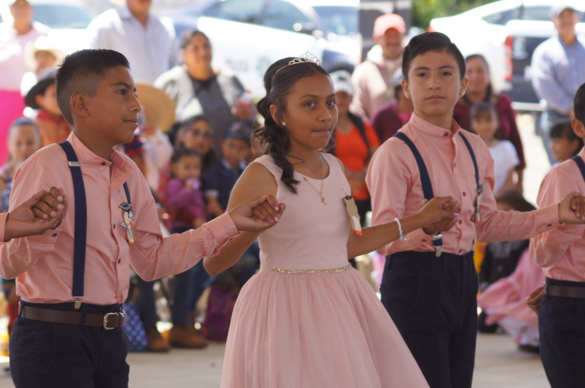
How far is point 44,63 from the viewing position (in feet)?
59.5

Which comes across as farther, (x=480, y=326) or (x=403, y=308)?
(x=480, y=326)

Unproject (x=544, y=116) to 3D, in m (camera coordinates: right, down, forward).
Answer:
(2.41, -0.74, 20.88)

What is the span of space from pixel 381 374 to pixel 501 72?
25.5 m

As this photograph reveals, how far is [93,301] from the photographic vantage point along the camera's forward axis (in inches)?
250

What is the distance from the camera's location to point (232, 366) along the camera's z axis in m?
6.73

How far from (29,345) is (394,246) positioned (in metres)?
1.60

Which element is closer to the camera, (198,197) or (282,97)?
(282,97)

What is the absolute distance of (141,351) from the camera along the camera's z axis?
588 inches

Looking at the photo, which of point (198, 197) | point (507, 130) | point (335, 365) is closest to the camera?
point (335, 365)

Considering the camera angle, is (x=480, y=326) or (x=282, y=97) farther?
(x=480, y=326)

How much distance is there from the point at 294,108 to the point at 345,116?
31.1 feet

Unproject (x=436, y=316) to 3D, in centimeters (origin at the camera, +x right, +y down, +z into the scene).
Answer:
(48, 40, 719)

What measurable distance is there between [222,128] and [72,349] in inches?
449

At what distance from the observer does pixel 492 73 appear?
1255 inches

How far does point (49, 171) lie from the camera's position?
6396mm

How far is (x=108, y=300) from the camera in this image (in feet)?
21.1

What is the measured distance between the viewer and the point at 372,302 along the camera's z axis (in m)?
6.90

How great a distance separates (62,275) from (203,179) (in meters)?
9.46

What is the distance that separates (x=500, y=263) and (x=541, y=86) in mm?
4646

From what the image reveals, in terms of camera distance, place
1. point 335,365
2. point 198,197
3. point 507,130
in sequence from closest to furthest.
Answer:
point 335,365 → point 198,197 → point 507,130

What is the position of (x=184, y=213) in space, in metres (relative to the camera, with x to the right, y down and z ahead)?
(-0.76, 0.14, 15.17)

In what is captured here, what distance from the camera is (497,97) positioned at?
18.1 metres
